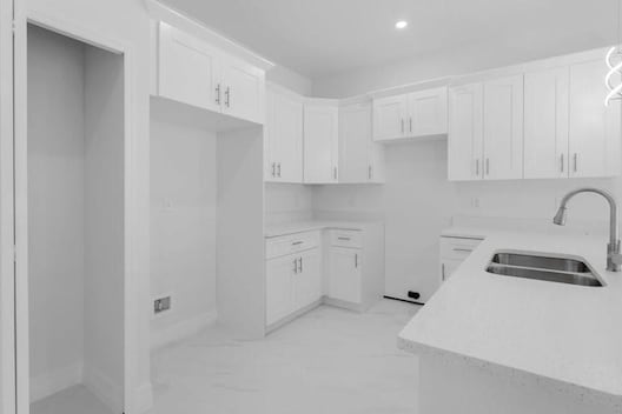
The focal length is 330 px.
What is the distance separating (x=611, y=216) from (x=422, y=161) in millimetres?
2300

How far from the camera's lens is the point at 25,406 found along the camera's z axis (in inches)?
48.6

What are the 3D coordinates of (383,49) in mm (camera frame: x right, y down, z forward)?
(781, -1695, 3421)

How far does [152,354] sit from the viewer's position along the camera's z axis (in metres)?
2.58

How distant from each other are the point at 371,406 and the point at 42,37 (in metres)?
2.97

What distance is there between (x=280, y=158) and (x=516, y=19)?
2.48 metres

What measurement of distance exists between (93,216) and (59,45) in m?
1.09

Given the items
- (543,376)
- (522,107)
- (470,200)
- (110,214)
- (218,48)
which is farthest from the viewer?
(470,200)

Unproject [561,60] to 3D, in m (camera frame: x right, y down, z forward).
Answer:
(2.07, -1.21, 2.59)

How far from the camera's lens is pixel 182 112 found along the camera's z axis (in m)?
2.36

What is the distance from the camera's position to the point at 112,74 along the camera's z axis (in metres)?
1.84

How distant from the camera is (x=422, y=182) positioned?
141 inches

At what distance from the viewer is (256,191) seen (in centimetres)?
286

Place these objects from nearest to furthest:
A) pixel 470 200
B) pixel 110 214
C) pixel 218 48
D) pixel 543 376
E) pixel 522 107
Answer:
pixel 543 376 < pixel 110 214 < pixel 218 48 < pixel 522 107 < pixel 470 200

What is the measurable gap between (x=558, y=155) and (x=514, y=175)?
36 centimetres

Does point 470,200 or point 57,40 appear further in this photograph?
point 470,200

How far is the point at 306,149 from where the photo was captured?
3.58m

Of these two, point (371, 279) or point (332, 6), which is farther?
point (371, 279)

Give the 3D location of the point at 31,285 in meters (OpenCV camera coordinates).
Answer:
(-1.67, 0.46, 2.02)

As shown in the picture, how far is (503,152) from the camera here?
2870 millimetres

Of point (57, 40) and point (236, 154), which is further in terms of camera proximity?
point (236, 154)

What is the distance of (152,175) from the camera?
8.61 feet

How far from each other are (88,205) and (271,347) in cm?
169
